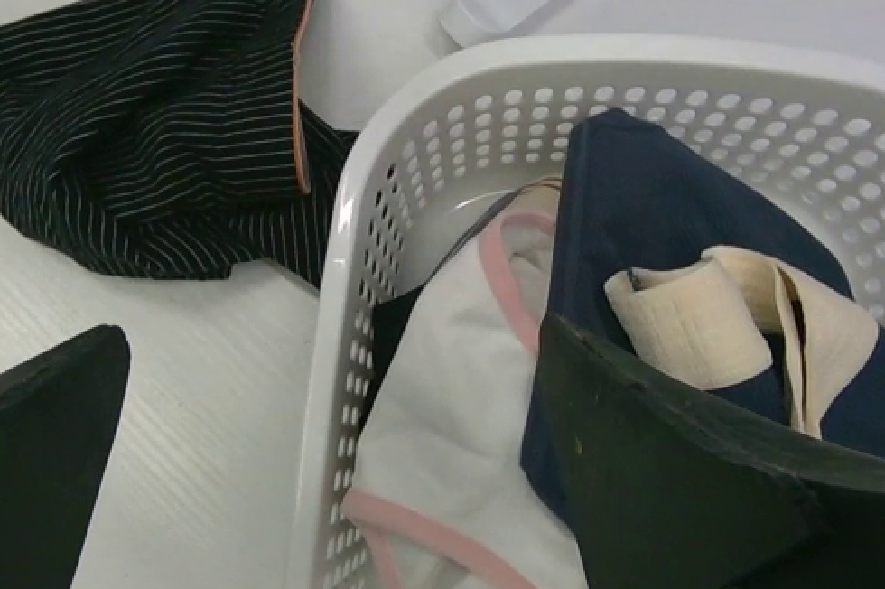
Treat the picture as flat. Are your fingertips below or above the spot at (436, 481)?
Above.
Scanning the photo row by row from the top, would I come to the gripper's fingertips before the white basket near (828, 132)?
No.
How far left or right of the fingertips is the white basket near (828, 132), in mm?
187 millimetres to the right.
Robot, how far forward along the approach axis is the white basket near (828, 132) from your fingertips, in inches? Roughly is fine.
About 5 inches.
